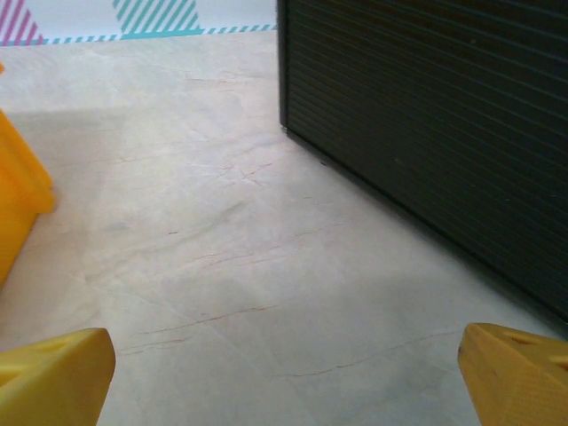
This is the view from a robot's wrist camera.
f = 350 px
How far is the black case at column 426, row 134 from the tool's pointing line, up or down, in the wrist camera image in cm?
Up by 3.8 centimetres

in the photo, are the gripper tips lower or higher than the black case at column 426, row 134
Lower

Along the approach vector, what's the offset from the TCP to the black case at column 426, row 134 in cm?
8.0 centimetres

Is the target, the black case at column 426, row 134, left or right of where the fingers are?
Right

